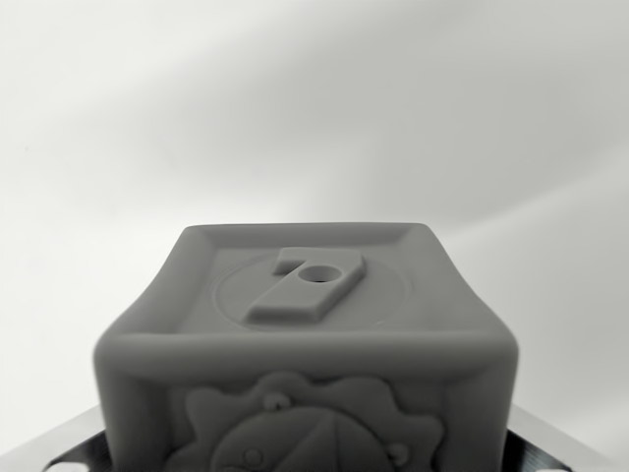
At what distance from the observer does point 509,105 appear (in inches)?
7.40

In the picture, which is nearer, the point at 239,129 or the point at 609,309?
the point at 239,129

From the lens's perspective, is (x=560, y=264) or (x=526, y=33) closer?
(x=526, y=33)

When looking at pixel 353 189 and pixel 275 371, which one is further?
pixel 353 189

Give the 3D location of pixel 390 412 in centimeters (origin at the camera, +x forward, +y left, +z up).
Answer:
(7.4, -1.0, -2.6)

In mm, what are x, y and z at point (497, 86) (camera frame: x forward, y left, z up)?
(186, -65, 56)

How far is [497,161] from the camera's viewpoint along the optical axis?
194 mm

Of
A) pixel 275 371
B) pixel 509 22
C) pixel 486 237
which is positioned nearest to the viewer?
pixel 275 371

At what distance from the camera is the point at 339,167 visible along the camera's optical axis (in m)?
0.195

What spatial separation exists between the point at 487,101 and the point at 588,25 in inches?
1.67

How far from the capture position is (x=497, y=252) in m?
0.205

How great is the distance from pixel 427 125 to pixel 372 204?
37 mm

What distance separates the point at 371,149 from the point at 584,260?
9.9 centimetres

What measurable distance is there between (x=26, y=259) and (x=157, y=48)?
0.103 m

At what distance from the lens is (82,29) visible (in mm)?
182

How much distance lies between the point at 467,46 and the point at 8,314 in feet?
0.709

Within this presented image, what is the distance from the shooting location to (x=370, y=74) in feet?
0.608

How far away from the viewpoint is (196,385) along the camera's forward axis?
0.232 ft

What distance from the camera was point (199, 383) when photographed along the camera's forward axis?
70 millimetres

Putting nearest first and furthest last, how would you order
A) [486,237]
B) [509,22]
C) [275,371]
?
[275,371]
[509,22]
[486,237]

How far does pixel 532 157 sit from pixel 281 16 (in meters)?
0.108

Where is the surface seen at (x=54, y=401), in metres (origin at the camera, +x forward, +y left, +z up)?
(0.227, 0.122, -0.074)

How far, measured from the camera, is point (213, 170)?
19.6 cm
